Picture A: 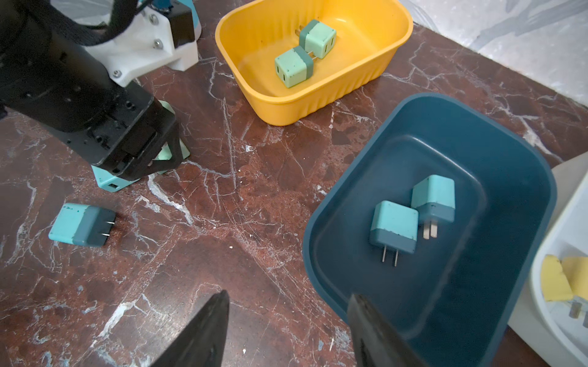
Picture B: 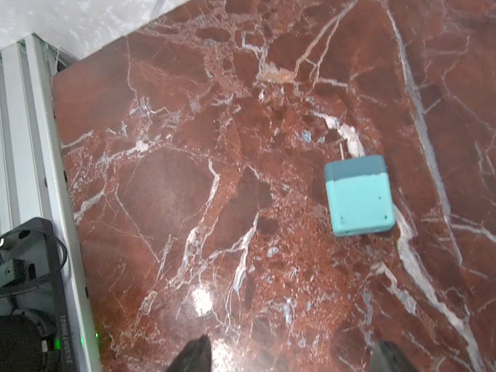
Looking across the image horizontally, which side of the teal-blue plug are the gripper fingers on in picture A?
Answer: Right.
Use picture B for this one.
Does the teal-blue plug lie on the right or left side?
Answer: Right.
